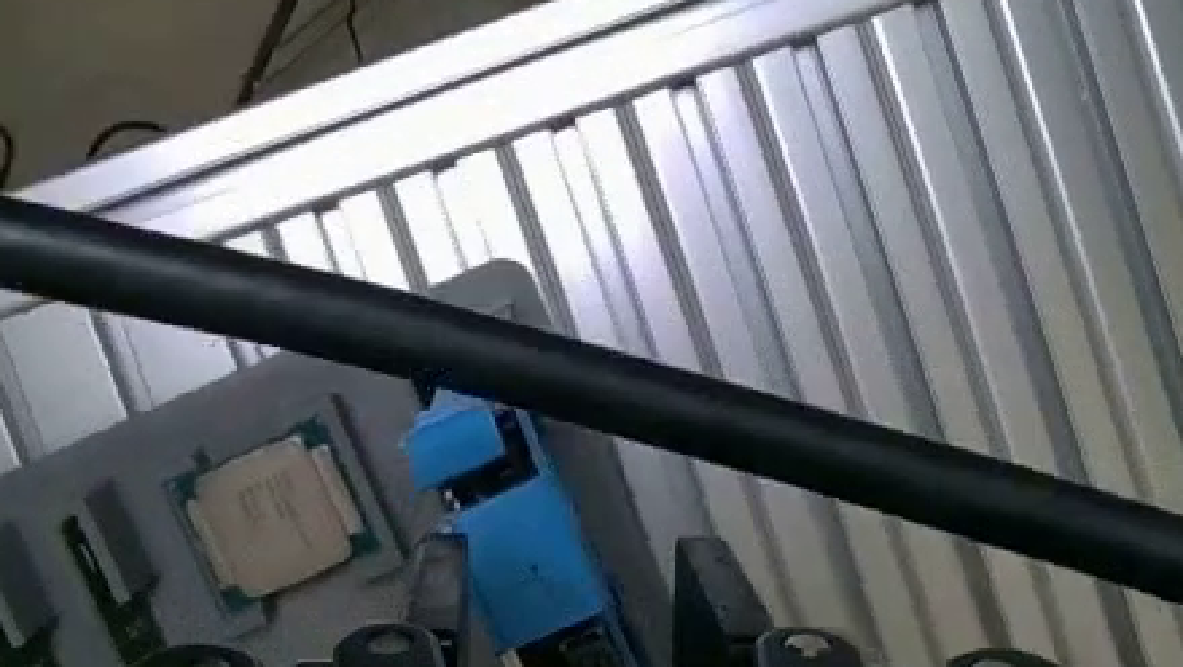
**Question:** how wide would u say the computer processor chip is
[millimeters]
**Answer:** 48

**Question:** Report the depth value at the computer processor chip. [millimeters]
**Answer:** 323

